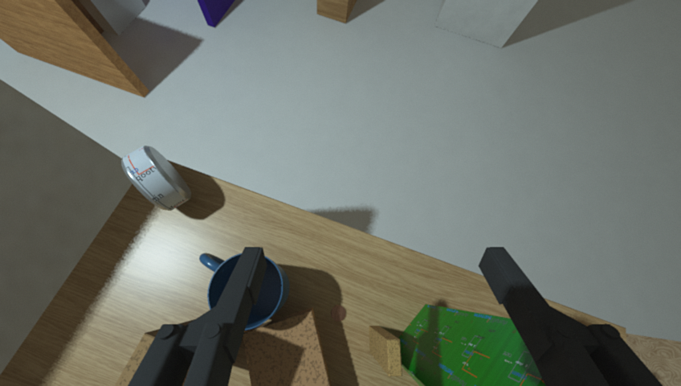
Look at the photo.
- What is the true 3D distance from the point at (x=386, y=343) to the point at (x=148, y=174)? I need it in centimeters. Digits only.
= 32.3
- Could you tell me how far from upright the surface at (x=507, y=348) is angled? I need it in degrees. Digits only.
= 0
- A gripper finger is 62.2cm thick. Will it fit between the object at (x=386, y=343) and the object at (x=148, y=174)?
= no
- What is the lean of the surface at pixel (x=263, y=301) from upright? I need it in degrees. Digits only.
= 90
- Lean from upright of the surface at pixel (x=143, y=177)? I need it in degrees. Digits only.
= 69
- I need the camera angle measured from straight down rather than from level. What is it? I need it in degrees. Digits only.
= 20
